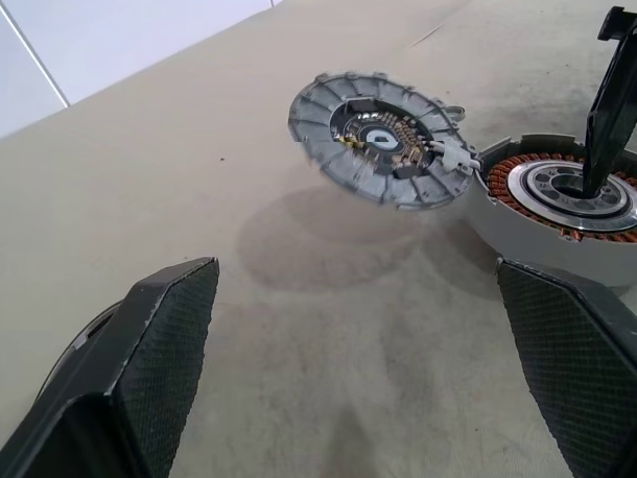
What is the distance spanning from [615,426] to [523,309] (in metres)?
0.032

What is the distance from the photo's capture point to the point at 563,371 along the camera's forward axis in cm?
7.5

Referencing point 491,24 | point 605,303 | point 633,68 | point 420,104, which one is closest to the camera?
point 605,303

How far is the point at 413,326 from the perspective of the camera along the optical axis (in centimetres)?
17.5

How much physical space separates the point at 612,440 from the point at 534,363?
0.081 ft

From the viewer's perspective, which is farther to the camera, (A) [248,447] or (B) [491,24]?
(B) [491,24]

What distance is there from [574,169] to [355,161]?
0.108 meters

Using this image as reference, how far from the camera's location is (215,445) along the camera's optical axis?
15.3cm

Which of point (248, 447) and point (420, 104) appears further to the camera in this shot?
point (420, 104)

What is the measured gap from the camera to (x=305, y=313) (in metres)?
0.190

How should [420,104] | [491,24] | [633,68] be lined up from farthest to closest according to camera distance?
1. [491,24]
2. [420,104]
3. [633,68]

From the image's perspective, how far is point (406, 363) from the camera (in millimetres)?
163

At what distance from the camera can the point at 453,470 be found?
5.23 inches

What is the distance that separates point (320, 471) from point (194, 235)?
5.69 inches

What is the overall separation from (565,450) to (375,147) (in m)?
0.130

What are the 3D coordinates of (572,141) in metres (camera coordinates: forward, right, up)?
(0.203, 0.128, 0.049)

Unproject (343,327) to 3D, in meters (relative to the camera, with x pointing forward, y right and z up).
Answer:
(0.181, 0.011, -0.039)

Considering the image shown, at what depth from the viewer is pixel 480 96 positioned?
0.951 feet

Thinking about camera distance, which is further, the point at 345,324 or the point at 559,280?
the point at 345,324

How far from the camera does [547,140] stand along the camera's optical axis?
20.6 cm

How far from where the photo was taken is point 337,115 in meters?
0.184

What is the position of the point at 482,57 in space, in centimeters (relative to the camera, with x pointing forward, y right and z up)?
(33.6, 13.7, 15.2)

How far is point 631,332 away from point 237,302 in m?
0.165
